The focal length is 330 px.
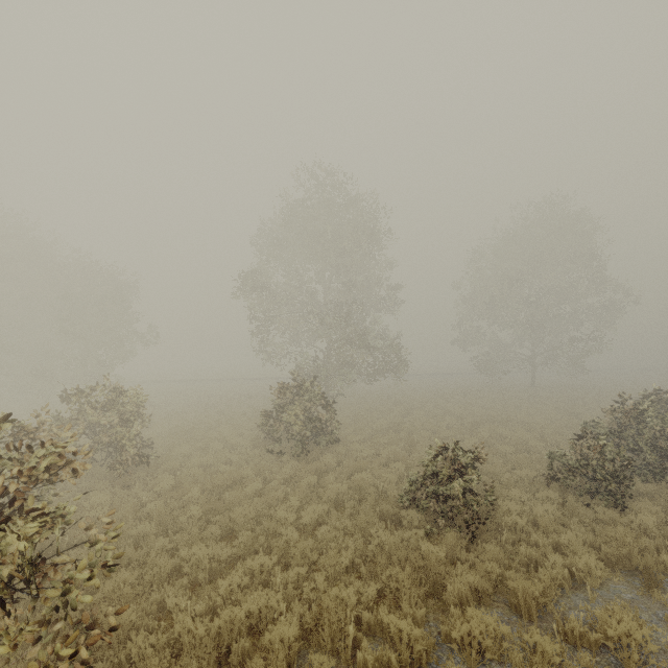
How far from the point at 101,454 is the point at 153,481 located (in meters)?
4.23

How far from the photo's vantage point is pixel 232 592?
20.2ft

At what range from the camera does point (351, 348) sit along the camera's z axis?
23.3m

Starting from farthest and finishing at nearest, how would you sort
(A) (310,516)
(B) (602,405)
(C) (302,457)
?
(B) (602,405)
(C) (302,457)
(A) (310,516)

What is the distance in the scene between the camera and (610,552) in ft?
23.6

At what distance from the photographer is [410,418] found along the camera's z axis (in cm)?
2062

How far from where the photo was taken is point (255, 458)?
43.2 ft

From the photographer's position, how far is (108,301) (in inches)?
1070

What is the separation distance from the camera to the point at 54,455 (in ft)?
17.0

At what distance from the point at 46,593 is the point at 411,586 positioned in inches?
219

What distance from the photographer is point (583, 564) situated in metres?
7.01

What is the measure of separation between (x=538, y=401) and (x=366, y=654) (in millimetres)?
27746

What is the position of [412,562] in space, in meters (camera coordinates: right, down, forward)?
(1.60, 4.63, 6.79)

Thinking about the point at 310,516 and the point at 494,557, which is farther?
the point at 310,516

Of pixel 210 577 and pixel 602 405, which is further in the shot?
pixel 602 405

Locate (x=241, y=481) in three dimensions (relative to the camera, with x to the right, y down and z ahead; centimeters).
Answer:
(-323, 516, 1168)

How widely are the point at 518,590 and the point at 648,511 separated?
580 centimetres

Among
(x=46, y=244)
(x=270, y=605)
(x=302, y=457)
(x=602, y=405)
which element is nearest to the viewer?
(x=270, y=605)

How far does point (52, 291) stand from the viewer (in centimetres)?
2730

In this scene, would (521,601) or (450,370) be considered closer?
(521,601)
